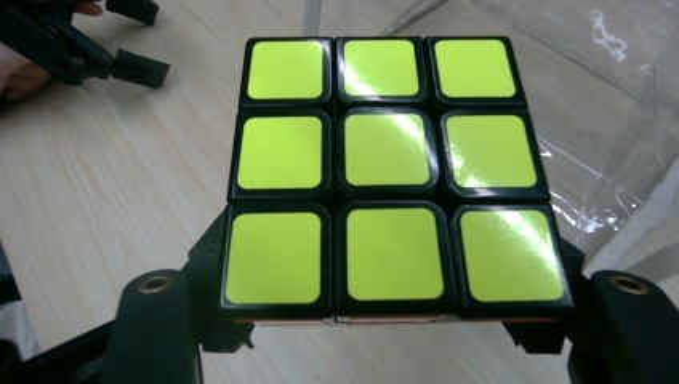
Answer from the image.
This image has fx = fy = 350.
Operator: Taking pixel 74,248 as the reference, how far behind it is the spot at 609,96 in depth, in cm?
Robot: 3.9
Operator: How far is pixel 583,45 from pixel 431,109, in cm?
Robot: 31.6
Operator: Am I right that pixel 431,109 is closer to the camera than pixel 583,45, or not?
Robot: Yes.
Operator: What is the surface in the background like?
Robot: It is a light, wood-grained surface.
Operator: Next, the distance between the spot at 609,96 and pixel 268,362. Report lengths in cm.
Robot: 32.2
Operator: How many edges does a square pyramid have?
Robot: Eight edges
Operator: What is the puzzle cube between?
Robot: Two black gripper fingers
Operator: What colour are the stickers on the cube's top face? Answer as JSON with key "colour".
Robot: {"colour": "yellow-green"}
